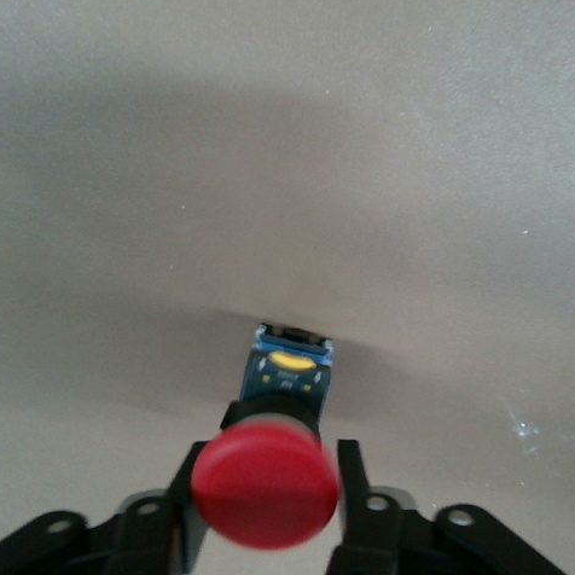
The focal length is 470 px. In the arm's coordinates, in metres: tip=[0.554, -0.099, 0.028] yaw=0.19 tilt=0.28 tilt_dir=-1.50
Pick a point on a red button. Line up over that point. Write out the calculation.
Red button: pixel (266, 488)
Going straight down, the gripper lands at: (276, 467)
Gap right in the picture ~ 0.001 m
Gap up in the picture ~ 0.024 m (measured parallel to the ground, though from here the point appears below the landing spot)
Picture right, in the arm's axes = (cos(yaw), sin(yaw)) = (cos(0.19), sin(0.19)) = (0.982, 0.189)
Picture up, in the arm's axes = (-sin(yaw), cos(yaw)) = (-0.189, 0.982)
Move = gap right * picture right + gap up * picture up = 0.001 * (0.982, 0.189) + 0.024 * (-0.189, 0.982) = (-0.004, 0.024) m
New position = tip + move = (0.554, -0.099) + (-0.004, 0.024) = (0.550, -0.075) m
Distance to move = sqrt((-0.004)**2 + 0.024**2) = 0.024 m
Already lined up (within 0.02 m)? 0.024 >= 0.02, so no
